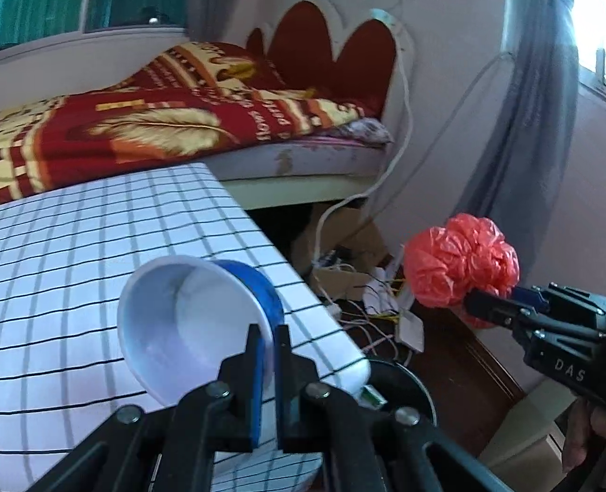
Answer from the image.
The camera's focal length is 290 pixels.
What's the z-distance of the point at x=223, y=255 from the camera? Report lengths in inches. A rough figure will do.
I'd estimate 13 in.
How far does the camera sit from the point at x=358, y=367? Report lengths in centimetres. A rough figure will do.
Approximately 25 cm.
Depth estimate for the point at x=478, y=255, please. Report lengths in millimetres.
172 mm or so.
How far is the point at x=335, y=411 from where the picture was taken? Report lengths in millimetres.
I'd say 68 mm.
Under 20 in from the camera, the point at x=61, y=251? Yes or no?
yes
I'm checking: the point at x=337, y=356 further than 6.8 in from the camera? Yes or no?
yes
